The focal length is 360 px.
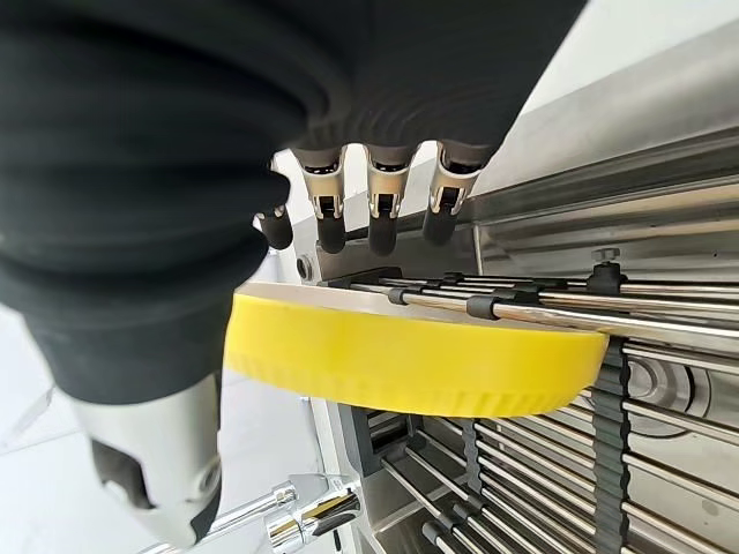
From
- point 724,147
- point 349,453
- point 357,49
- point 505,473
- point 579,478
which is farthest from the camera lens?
point 349,453

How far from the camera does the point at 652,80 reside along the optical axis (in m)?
0.089

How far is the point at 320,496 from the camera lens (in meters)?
0.396

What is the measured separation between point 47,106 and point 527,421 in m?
0.291

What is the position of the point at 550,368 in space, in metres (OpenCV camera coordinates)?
(0.072, 0.026, 0.131)

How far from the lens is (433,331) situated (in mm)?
125

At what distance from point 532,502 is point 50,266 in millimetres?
322

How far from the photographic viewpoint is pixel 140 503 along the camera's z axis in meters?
0.061

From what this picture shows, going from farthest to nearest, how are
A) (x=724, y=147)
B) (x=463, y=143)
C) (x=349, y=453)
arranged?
1. (x=349, y=453)
2. (x=724, y=147)
3. (x=463, y=143)

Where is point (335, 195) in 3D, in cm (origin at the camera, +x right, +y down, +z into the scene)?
(-0.7, -4.2, 14.9)

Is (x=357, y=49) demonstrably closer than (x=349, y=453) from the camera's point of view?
Yes

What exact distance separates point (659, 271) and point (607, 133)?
12.0cm

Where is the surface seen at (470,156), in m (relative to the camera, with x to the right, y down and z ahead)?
(0.036, -0.042, 0.110)

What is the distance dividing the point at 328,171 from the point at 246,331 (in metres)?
0.070

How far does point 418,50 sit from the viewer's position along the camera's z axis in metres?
0.057

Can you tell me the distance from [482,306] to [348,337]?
79 millimetres

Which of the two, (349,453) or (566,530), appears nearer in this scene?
(566,530)

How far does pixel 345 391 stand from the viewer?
5.19 inches

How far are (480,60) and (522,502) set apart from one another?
306 mm

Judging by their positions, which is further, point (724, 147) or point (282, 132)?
point (724, 147)

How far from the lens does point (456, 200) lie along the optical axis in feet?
0.459

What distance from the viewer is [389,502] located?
0.385 meters

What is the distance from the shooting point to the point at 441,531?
28.9cm
